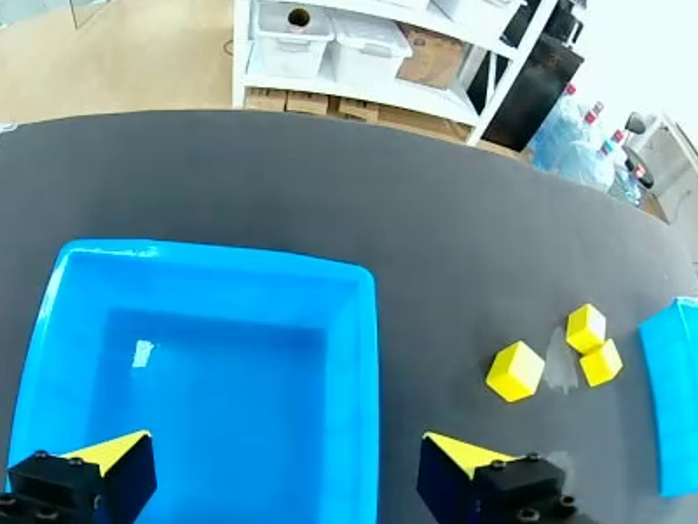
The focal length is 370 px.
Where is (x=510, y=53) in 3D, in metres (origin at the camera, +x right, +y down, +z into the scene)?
(0.710, -0.881, 1.261)

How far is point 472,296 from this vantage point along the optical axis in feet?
0.979

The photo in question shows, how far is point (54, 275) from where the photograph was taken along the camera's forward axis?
148 millimetres

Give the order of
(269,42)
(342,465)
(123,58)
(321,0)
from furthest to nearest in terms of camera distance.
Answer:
(123,58) > (269,42) > (321,0) > (342,465)

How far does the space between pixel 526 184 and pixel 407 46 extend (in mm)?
1205

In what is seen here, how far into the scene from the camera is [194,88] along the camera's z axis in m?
1.442

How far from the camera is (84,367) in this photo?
171 millimetres

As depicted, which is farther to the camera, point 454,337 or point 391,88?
point 391,88

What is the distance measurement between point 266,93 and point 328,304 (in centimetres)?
150.2

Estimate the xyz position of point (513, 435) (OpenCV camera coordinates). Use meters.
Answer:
(0.135, 0.129, 0.245)

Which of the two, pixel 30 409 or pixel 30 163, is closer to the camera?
pixel 30 409

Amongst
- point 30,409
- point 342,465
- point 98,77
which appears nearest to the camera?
point 30,409

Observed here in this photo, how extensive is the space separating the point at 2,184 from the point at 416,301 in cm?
40.0

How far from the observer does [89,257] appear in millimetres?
162

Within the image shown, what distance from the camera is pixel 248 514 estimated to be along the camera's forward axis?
17.2 centimetres

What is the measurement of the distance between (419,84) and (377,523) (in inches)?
70.32

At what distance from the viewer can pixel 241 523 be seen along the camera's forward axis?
0.168 m

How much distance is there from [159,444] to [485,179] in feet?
1.299

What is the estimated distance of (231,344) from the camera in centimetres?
22.3

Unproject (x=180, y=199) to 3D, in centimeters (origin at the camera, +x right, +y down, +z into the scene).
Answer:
(-13.3, -5.3, 27.0)

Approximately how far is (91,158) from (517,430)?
0.437 metres

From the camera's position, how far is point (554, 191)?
43.0cm

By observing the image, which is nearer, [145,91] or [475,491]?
[475,491]
